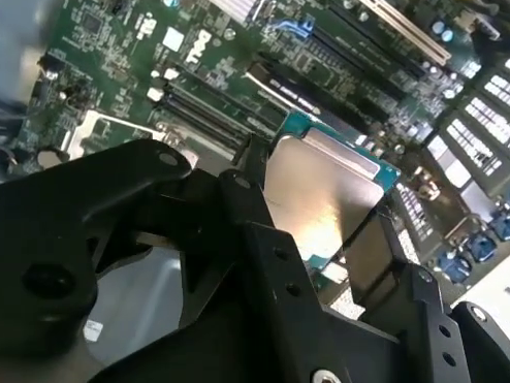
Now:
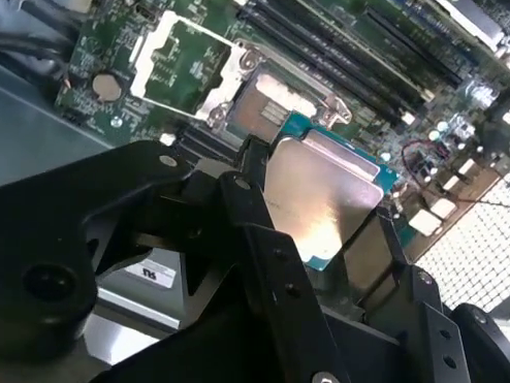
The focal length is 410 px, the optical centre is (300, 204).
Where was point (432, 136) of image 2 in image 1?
hidden
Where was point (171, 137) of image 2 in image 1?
hidden
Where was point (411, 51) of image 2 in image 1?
hidden
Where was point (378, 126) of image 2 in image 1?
hidden
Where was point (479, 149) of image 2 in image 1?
hidden
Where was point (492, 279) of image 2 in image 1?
hidden
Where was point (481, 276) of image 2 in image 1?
hidden
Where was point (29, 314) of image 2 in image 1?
on the gripper
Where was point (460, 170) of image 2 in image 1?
hidden
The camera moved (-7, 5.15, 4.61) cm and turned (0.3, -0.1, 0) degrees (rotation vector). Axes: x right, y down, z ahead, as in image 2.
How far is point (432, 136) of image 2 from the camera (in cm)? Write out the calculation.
In image 1: hidden, so can't triangulate
Depth by eye ≈ 31.8 cm
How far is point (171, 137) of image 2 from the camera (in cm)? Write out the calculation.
In image 1: hidden, so can't triangulate
Depth by eye ≈ 30.8 cm
